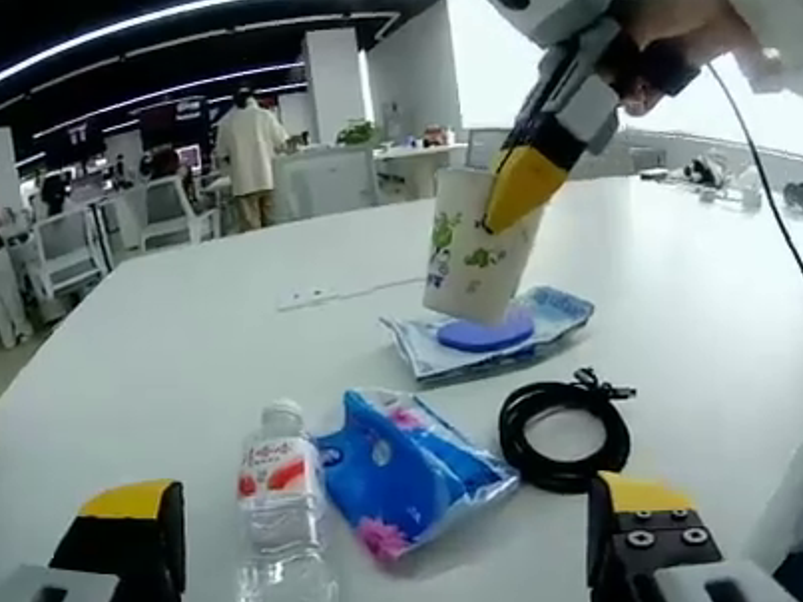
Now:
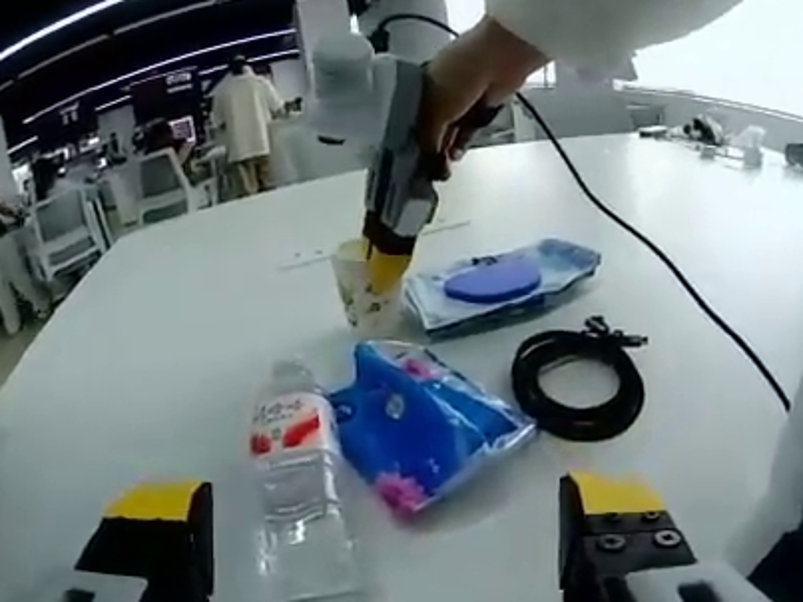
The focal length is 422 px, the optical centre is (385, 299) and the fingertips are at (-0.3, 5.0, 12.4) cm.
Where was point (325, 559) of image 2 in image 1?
[304, 598]
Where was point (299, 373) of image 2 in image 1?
[288, 418]
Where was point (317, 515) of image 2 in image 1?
[298, 557]
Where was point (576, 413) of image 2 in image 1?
[560, 466]
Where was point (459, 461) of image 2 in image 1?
[440, 510]
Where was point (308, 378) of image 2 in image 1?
[297, 422]
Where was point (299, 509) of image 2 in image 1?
[281, 550]
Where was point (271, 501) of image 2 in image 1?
[255, 540]
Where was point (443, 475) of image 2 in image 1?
[424, 523]
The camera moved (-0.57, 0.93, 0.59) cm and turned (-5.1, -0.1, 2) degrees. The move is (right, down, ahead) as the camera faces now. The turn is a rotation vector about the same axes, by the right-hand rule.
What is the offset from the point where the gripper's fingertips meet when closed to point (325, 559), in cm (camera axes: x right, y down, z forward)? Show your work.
Same point in image 1: (304, 598)
Lens distortion: too large to triangulate
Depth ≈ 18.5 cm
Right of the camera ≈ -3.1 cm
Down from the camera ≈ 13.3 cm
From the fingertips = (right, down, depth) − fingertips = (-3.1, 13.3, 18.5) − (-0.3, 5.0, 12.4) = (-2.8, 8.3, 6.1) cm
Between the fingers? no
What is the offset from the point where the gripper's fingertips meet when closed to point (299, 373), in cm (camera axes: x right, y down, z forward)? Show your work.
Same point in image 1: (288, 418)
Lens distortion: small
Without the rotation = (288, 418) rotated by (5.1, 0.1, -2) degrees = (294, 382)
Disparity in y = 382 − 373 = 9 px, too small to triangulate
Depth ≈ 29.0 cm
Right of the camera ≈ -6.1 cm
Down from the camera ≈ 5.3 cm
From the fingertips = (right, down, depth) − fingertips = (-6.1, 5.3, 29.0) − (-0.3, 5.0, 12.4) = (-5.8, 0.3, 16.6) cm
Between the fingers? no
